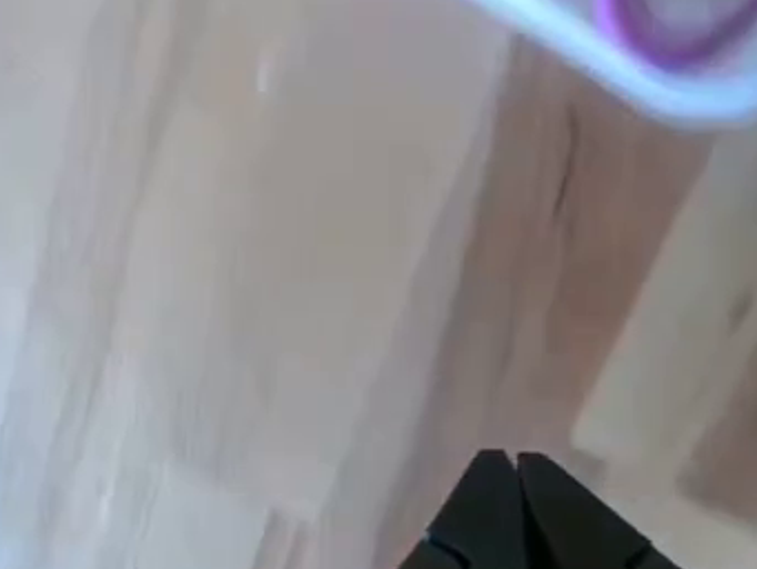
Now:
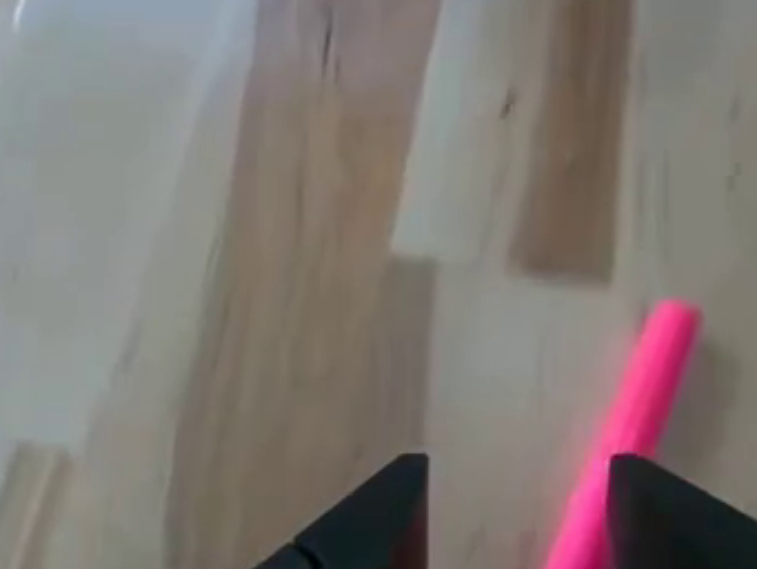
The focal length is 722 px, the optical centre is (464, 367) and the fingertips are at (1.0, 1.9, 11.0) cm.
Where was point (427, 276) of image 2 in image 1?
[596, 471]
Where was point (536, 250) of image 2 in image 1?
[702, 476]
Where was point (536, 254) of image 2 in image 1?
[700, 481]
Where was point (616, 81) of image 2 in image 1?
out of view
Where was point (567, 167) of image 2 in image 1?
out of view
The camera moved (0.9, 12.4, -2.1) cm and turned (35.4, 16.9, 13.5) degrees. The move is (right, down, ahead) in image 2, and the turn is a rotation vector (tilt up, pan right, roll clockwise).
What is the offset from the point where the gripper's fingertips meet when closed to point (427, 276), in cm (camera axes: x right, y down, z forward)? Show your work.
In image 1: (596, 471)
Lens distortion: small
With the camera's turn undone = (596, 471) rotated by (-35.4, -16.9, -13.5) degrees = (477, 1021)
Parallax in y = 1021 - 276 = 745 px
Pixels from centre = 1021 - 367 = 654 px
Depth = (focal length * move down - pixels from centre * move ahead) / parallax = (722 * 12.4 - 654 * (-2.1)) / 745 = (8952.8 - (-1373.4)) / 745 = 10326.2 / 745 = 13.9 cm
Right of the camera = (x - centre x) * depth / focal length = (427 - 464) * 13.9 / 722 = -0.7 cm
Down from the camera = (y - centre y) * depth / focal length = (276 - 367) * 13.9 / 722 = -1.8 cm
From the fingertips = (right, down, depth) - fingertips = (-0.7, -1.8, 13.9) - (1.0, 1.9, 11.0) = (-1.7, -3.7, 2.9) cm
If I closed now, would that point be between the fingertips? no
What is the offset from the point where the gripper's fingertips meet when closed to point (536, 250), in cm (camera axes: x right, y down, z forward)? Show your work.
In image 1: (702, 476)
Lens distortion: small
With the camera's turn undone = (702, 476) rotated by (-35.4, -16.9, -13.5) degrees = (601, 971)
Parallax in y = 971 - 250 = 721 px
Pixels from centre = 971 - 367 = 604 px
Depth = (focal length * move down - pixels from centre * move ahead) / parallax = (722 * 12.4 - 604 * (-2.1)) / 721 = (8952.8 - (-1268.4)) / 721 = 10221.2 / 721 = 14.2 cm
Right of the camera = (x - centre x) * depth / focal length = (536 - 464) * 14.2 / 722 = 1.4 cm
Down from the camera = (y - centre y) * depth / focal length = (250 - 367) * 14.2 / 722 = -2.3 cm
From the fingertips = (right, down, depth) - fingertips = (1.4, -2.3, 14.2) - (1.0, 1.9, 11.0) = (0.4, -4.2, 3.2) cm
If I closed now, would that point be between the fingertips? no
